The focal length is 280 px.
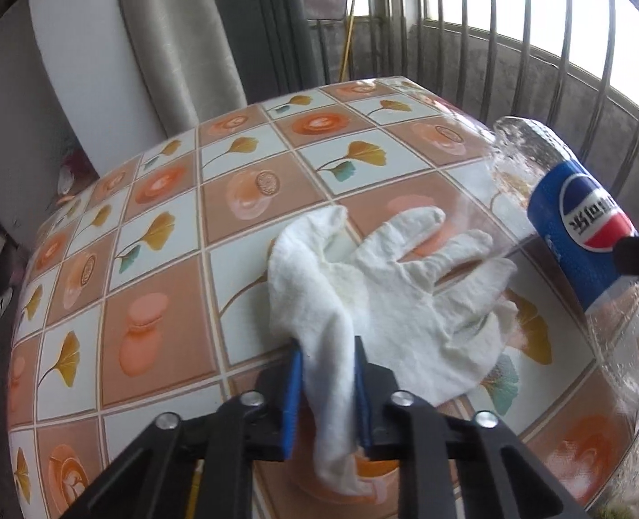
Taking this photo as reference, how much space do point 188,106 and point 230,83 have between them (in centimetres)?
13.9

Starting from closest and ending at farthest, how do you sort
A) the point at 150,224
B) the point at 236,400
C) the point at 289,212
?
the point at 236,400 → the point at 289,212 → the point at 150,224

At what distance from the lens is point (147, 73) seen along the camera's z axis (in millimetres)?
539

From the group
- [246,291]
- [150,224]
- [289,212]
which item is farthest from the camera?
[150,224]

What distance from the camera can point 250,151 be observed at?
0.886ft

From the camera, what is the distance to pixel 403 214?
16.5cm

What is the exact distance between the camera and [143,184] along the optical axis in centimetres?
28.0

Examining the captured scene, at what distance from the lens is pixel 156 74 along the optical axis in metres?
0.541

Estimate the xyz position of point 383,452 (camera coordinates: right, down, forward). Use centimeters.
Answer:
(1.8, 5.2, 6.1)

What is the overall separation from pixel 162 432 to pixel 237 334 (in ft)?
0.273

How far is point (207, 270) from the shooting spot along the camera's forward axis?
171 mm

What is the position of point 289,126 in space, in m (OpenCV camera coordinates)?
(-0.035, -0.155, 0.295)

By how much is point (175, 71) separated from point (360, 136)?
670mm

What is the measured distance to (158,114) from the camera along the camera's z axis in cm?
64.4

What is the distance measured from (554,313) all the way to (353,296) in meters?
0.121

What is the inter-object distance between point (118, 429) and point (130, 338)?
0.061 m

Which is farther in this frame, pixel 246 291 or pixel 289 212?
pixel 289 212

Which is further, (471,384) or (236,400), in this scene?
(471,384)

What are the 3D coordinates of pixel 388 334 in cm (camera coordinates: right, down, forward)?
(3.2, 3.5, 12.3)

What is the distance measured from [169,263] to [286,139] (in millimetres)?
174

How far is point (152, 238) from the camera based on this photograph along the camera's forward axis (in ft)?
0.670

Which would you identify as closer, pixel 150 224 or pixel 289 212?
pixel 289 212

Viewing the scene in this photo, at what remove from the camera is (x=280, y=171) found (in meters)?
0.232
